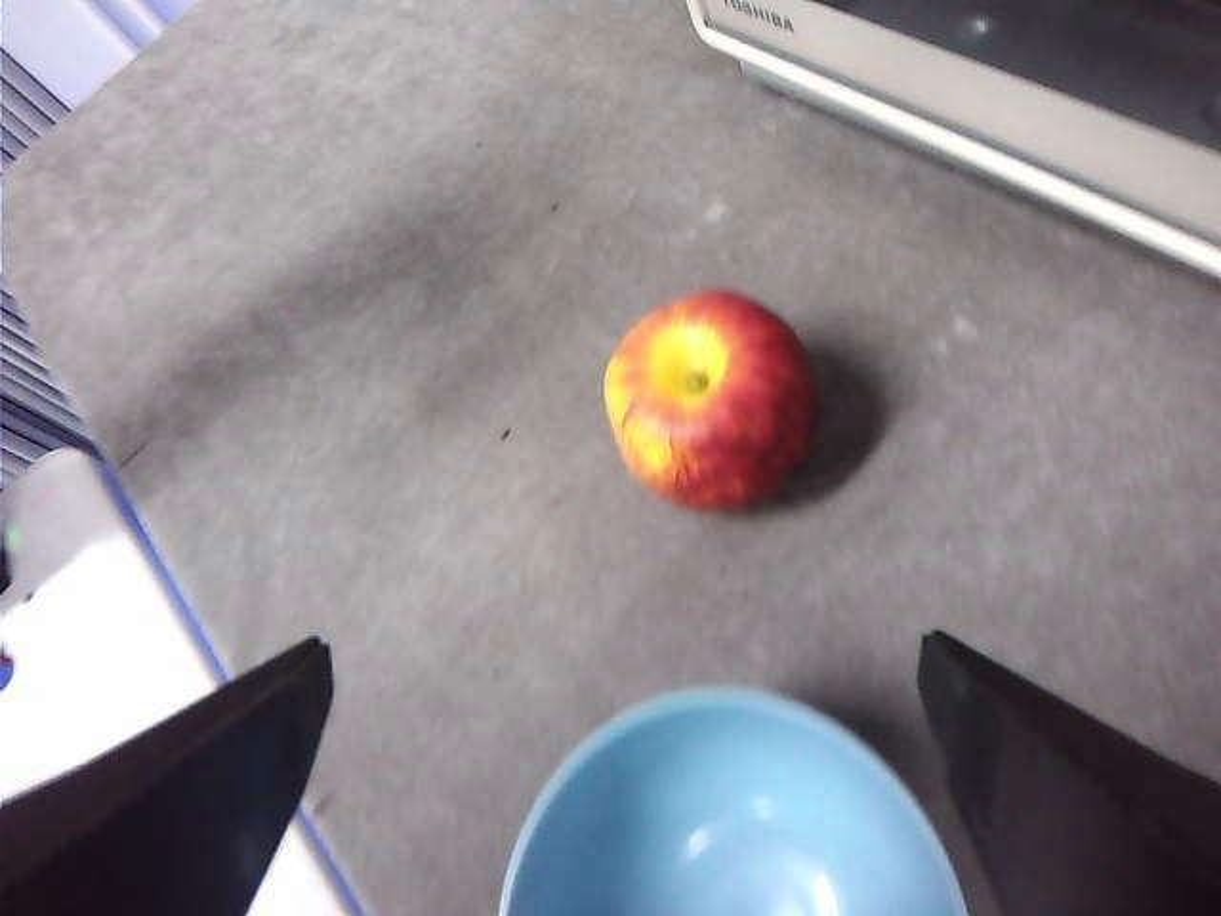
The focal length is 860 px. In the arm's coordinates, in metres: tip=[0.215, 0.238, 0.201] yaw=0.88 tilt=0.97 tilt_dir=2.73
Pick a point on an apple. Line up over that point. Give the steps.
Apple: at (710, 380)
Where the gripper would land: (825, 825)
Error right in the image ≈ -0.013 m
Error up in the image ≈ 0.127 m
Image right, in the arm's axes = (cos(yaw), sin(yaw)) = (cos(0.88), sin(0.88)) = (0.637, 0.771)
Image up, in the arm's axes = (-sin(yaw), cos(yaw)) = (-0.771, 0.637)
Move = error right × image right + error up × image up = -0.013 × (0.637, 0.771) + 0.127 × (-0.771, 0.637) = (-0.106, 0.071) m
Goal = tip + move = (0.215, 0.238) + (-0.106, 0.071) = (0.109, 0.309) m
Length of the move = √((-0.106)² + 0.071²) = 0.128 m
Lined up before moving (within 0.02 m)? 0.128 ≥ 0.02, so no
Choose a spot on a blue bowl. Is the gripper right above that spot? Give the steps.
Blue bowl: at (722, 800)
Where the gripper would land: (825, 825)
Error right in the image ≈ -0.030 m
Error up in the image ≈ 0.009 m
Image right, in the arm's axes = (cos(yaw), sin(yaw)) = (cos(0.88), sin(0.88)) = (0.637, 0.771)
Image up, in the arm's axes = (-sin(yaw), cos(yaw)) = (-0.771, 0.637)
Move = error right × image right + error up × image up = -0.030 × (0.637, 0.771) + 0.009 × (-0.771, 0.637) = (-0.026, -0.017) m
Goal = tip + move = (0.215, 0.238) + (-0.026, -0.017) = (0.189, 0.221) m
Length of the move = √((-0.026)² + (-0.017)²) = 0.031 m
Lined up (within 0.02 m)? 0.031 ≥ 0.02, so no
